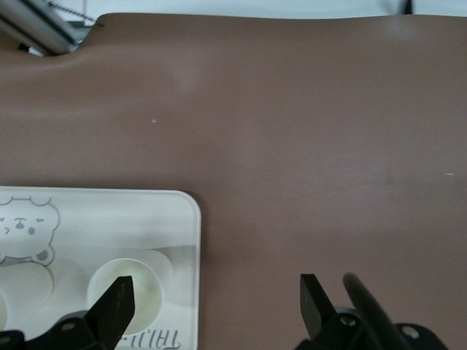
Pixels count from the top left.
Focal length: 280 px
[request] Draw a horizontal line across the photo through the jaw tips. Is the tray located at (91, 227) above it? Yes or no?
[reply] yes
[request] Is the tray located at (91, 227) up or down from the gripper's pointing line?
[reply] down
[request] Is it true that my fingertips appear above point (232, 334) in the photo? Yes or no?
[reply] yes
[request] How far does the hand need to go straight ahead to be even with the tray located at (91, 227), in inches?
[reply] approx. 7.7 inches
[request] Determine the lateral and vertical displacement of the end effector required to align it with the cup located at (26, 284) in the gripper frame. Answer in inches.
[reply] left: 8.8 inches, then down: 3.1 inches
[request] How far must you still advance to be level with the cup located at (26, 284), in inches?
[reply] approx. 5.7 inches
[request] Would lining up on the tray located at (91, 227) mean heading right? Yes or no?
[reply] no
